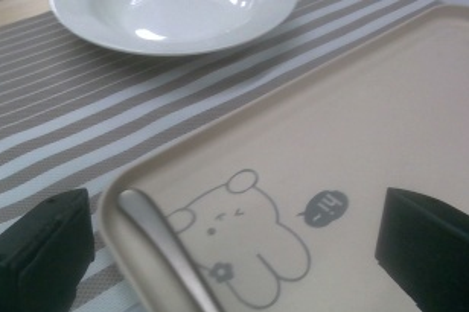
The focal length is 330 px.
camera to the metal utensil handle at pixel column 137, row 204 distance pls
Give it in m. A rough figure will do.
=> Around 0.19 meters.
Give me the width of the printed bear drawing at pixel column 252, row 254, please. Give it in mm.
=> Around 53 millimeters.
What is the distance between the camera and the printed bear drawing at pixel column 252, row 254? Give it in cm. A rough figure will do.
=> Around 18 centimeters.
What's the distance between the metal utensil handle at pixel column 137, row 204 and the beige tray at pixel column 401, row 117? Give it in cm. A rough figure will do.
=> Around 19 centimeters.
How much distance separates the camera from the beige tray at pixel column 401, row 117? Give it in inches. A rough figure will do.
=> Around 9 inches.
